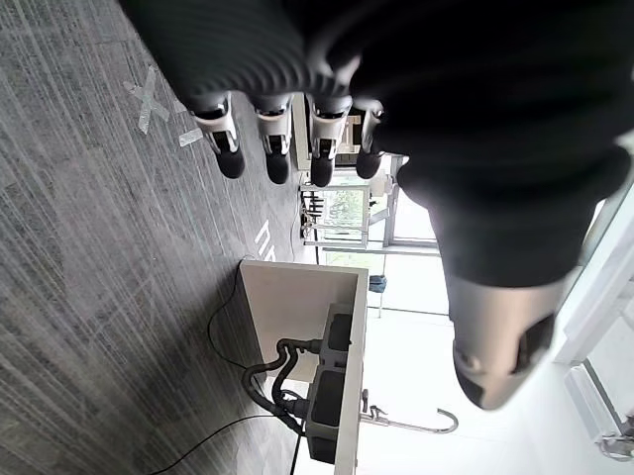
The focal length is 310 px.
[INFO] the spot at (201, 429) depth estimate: 118.6 centimetres.
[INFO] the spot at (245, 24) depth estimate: 6.6 centimetres.
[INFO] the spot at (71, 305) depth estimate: 64.0 centimetres.
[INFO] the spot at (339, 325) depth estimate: 122.7 centimetres.
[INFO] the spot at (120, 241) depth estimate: 75.3 centimetres.
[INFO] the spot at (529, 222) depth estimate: 8.2 centimetres.
